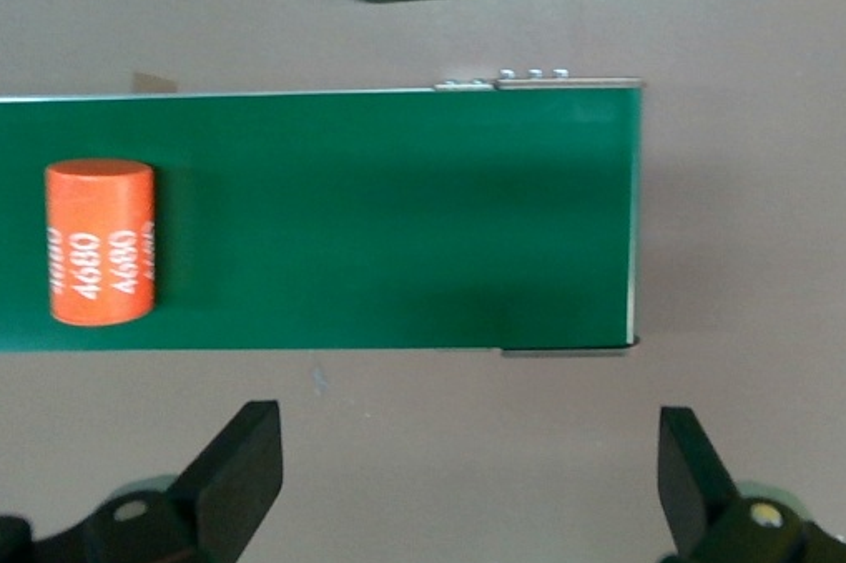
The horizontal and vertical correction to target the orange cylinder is 20.4cm left and 3.5cm up.
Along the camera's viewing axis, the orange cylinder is 33.1cm out.
